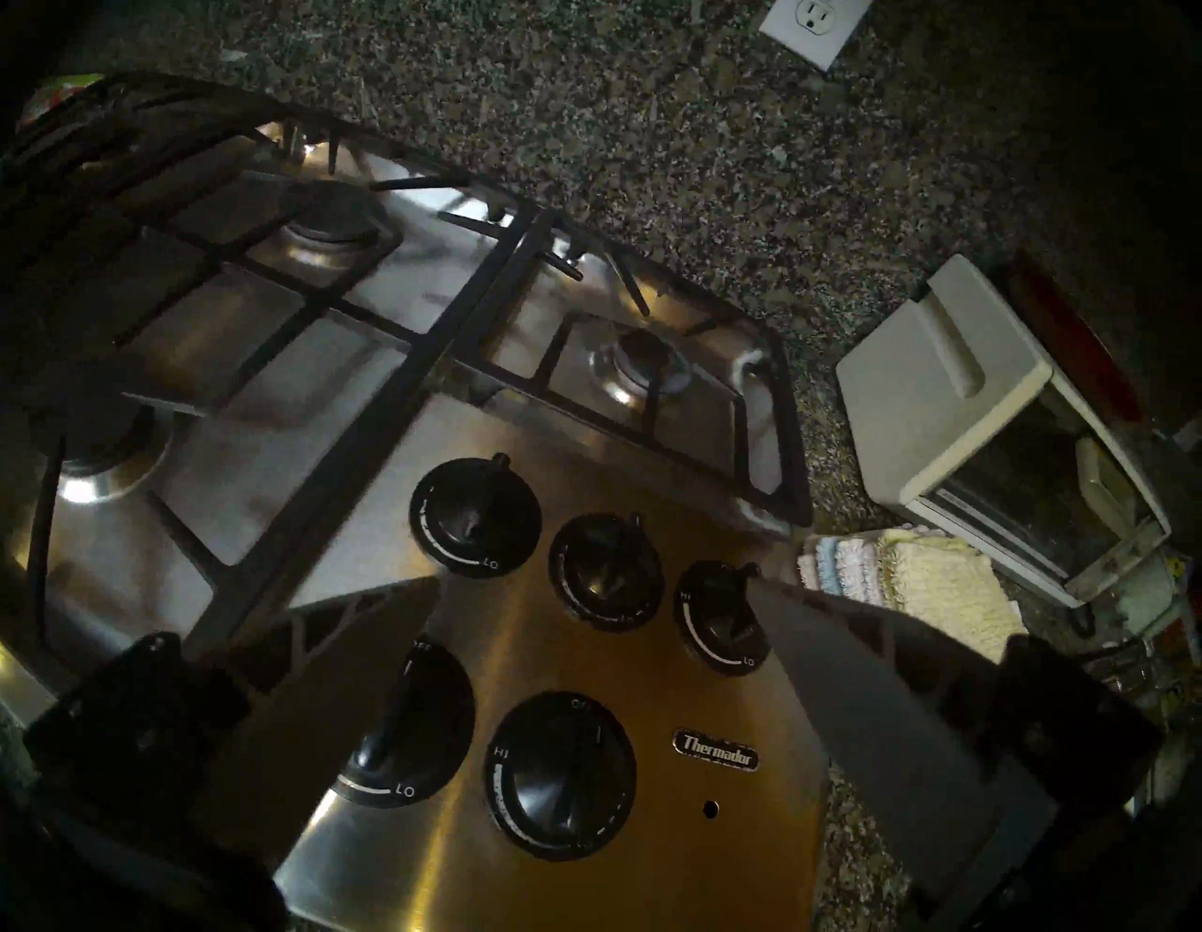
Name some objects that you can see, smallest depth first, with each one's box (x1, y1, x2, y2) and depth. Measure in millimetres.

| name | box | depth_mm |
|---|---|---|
| folded cloth | [878, 530, 1025, 662] | 237 |
| folded cloth | [863, 542, 886, 606] | 246 |
| stainless steel gas cooktop | [0, 76, 826, 932] | 256 |
| folded cloth | [836, 537, 868, 602] | 263 |
| folded cloth | [816, 537, 842, 596] | 278 |
| folded cloth | [798, 554, 821, 590] | 298 |

